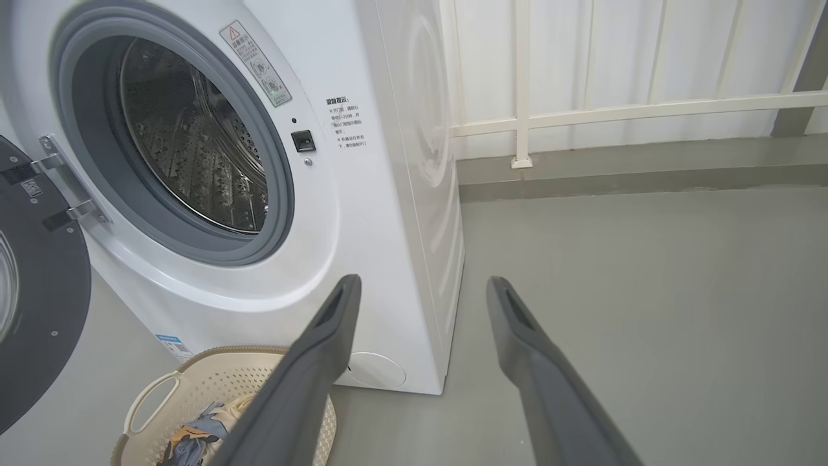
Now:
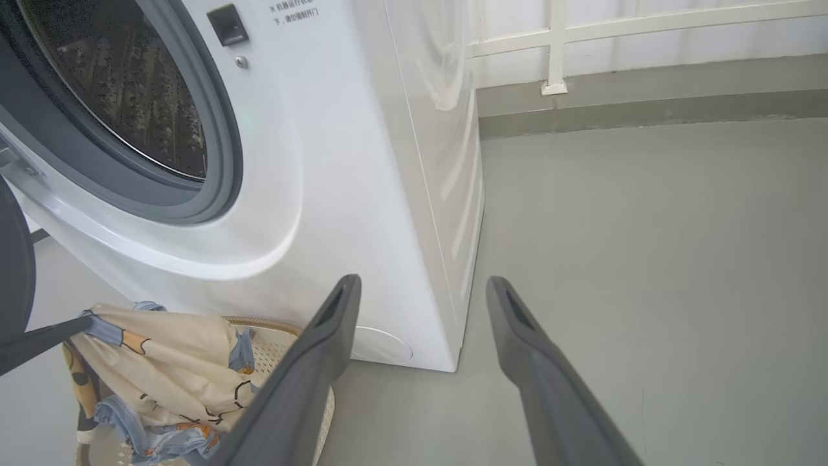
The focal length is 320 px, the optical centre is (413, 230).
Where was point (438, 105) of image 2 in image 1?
[430, 184]
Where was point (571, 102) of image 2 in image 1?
[536, 175]
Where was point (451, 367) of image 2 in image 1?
[439, 391]
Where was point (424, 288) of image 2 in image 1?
[418, 316]
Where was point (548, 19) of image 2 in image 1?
[515, 110]
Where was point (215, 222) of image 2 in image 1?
[257, 265]
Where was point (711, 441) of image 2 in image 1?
[645, 445]
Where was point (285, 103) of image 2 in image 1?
[335, 187]
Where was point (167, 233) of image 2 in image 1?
[211, 273]
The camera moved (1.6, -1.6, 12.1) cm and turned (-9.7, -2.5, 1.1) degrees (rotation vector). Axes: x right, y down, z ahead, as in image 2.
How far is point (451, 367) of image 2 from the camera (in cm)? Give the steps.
Match in image 1: (439, 391)
Lens distortion: small
With the camera's turn undone = (439, 391) rotated by (9.7, 2.5, -1.1) degrees = (453, 328)
Shift in y = 328 - 367 = -39 px
Pixels from centre = 328 - 230 = 98 px
Depth = (focal length · move down - pixels from centre · move ahead) / shift = (320 · (-1.6) - 98 · 12.1) / (-39) = (-512 - 1185.8) / (-39) = -1697.8 / (-39) = 43.5 cm
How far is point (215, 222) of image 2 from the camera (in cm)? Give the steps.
Match in image 1: (257, 265)
Lens distortion: small
With the camera's turn undone = (257, 265) rotated by (9.7, 2.5, -1.1) degrees = (275, 213)
Shift in x = 275 - 215 = 60 px
Pixels from centre = 275 - 413 = -138 px
Depth = (focal length · move right - pixels from centre · move ahead) / shift = (320 · 1.6 - (-138) · 12.1) / 60 = (512 - (-1669.8)) / 60 = 2181.8 / 60 = 36.4 cm
